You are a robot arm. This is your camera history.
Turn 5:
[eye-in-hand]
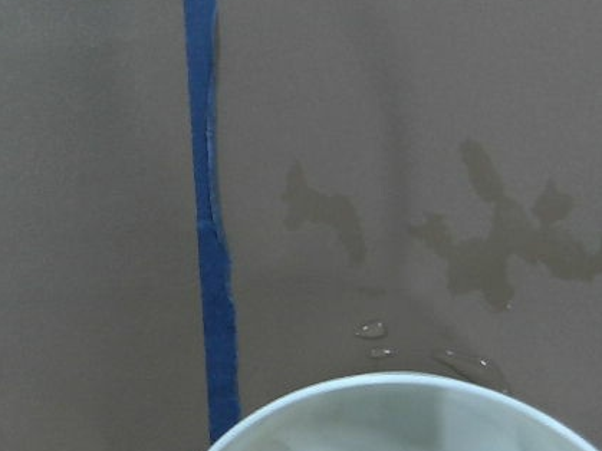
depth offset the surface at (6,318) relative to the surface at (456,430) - 2.7 centimetres.
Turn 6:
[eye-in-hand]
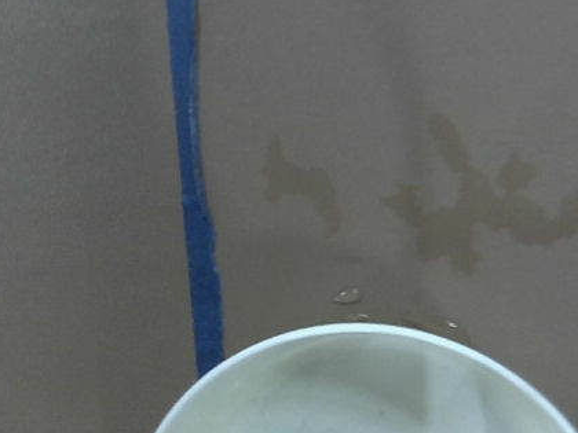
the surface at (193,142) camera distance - 20.0 centimetres.
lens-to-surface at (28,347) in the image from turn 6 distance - 21.6 centimetres.
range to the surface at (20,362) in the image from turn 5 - 20.8 centimetres.
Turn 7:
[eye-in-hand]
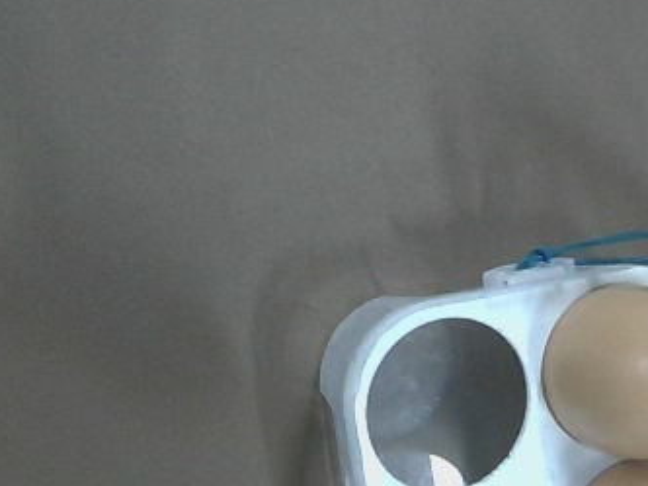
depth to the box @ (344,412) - 21.5 centimetres.
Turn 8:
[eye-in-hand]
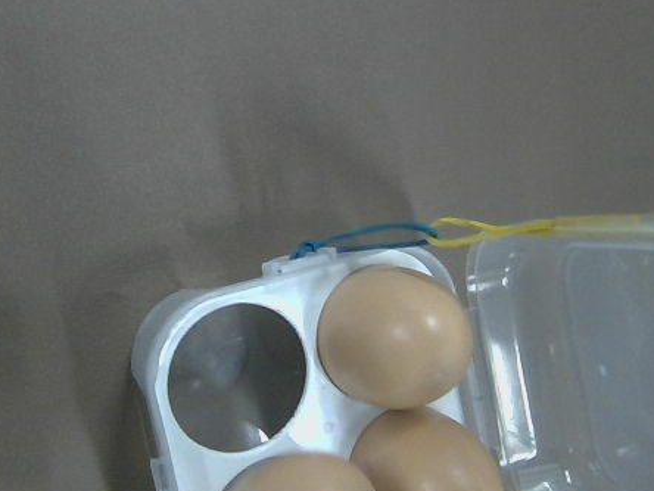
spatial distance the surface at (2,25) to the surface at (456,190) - 16.9 centimetres.
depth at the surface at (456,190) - 27.1 centimetres.
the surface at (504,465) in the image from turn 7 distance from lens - 22.8 centimetres.
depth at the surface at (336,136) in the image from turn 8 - 24.7 centimetres.
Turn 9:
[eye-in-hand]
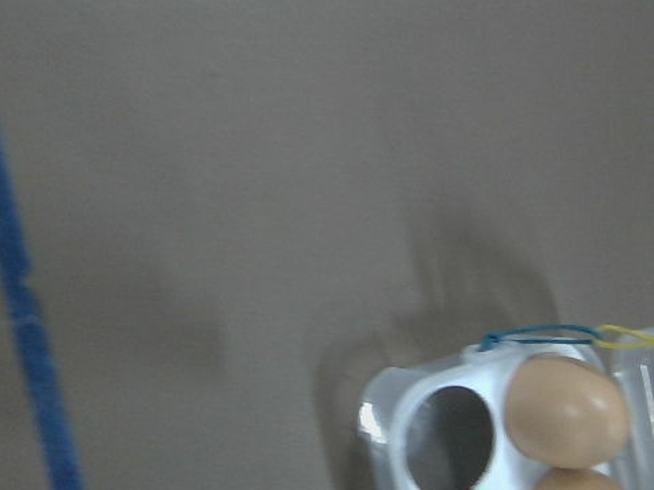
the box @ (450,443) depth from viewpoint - 25.8 centimetres.
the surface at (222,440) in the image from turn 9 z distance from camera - 24.0 centimetres.
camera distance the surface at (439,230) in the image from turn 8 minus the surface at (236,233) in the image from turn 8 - 3.7 centimetres.
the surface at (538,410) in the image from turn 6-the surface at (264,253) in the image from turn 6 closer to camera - The surface at (538,410) in the image from turn 6.
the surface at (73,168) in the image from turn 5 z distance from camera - 20.2 centimetres.
